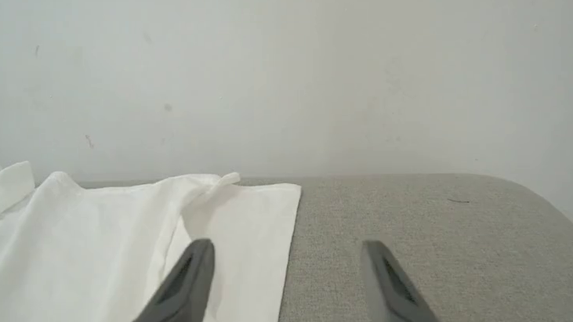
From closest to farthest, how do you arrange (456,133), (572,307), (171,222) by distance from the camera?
(572,307) < (171,222) < (456,133)

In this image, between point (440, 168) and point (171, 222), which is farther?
point (440, 168)

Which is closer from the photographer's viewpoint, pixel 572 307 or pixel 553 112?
pixel 572 307

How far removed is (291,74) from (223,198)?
0.667ft

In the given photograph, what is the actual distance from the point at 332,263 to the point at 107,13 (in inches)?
15.60

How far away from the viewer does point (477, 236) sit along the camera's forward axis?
0.322 meters

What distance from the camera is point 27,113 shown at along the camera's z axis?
0.536 m

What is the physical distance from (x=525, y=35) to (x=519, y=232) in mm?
263

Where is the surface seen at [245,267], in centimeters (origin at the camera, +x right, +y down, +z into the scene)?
(-3.1, 7.9, 28.0)

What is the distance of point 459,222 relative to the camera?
34.2cm

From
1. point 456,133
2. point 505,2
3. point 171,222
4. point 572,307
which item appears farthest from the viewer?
point 456,133

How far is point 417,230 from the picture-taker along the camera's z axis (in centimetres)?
32.7

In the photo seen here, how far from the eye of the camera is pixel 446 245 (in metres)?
0.309

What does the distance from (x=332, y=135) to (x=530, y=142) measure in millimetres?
276

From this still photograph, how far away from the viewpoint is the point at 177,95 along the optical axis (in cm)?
51.6

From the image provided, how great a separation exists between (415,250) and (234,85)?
0.316 meters

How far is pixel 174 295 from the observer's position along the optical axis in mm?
84

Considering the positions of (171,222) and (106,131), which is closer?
(171,222)

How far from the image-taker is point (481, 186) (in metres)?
0.416

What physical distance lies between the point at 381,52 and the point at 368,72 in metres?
0.027

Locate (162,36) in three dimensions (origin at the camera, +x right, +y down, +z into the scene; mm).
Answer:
(-150, -149, 481)

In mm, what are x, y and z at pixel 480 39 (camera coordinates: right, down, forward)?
(232, -145, 473)

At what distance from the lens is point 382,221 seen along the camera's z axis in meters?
0.339
